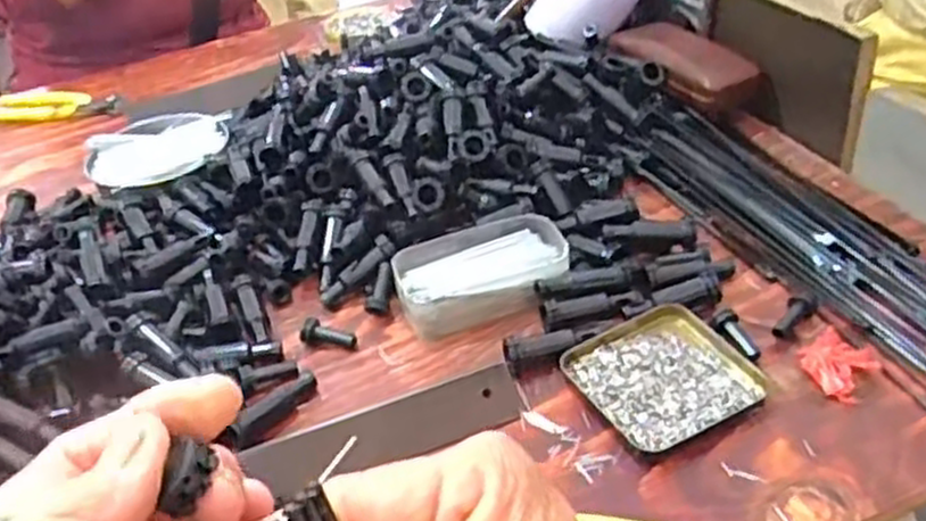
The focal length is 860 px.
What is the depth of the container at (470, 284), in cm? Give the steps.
Endpoints: (399, 298), (569, 244)
Real size ≈ 12.7 cm
Size in the image = √((569 − 399)² + (298 − 244)²) = 178 px
Distance = focal length × real size ÷ size in the image = 860 × 12.7 ÷ 178 = 61.4 cm
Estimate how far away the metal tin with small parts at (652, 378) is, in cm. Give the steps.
Endpoints: (561, 358), (767, 396)
Real size ≈ 12.9 cm
Size in the image = √((767 − 561)² + (396 − 358)²) = 209 px
Distance = focal length × real size ÷ size in the image = 860 × 12.9 ÷ 209 = 53.1 cm
